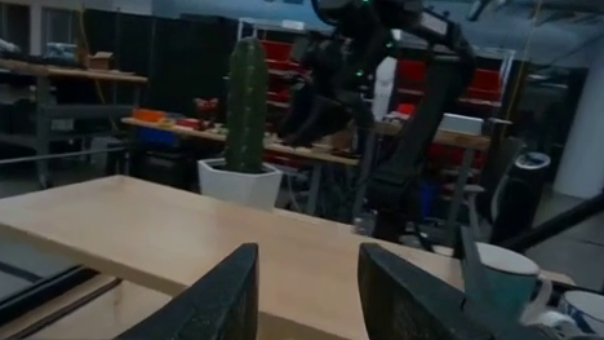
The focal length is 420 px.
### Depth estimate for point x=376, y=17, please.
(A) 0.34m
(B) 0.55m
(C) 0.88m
(B) 0.55m

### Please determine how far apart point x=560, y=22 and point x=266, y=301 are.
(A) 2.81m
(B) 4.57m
(B) 4.57m

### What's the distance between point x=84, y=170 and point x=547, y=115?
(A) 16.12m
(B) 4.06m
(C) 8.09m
(B) 4.06m

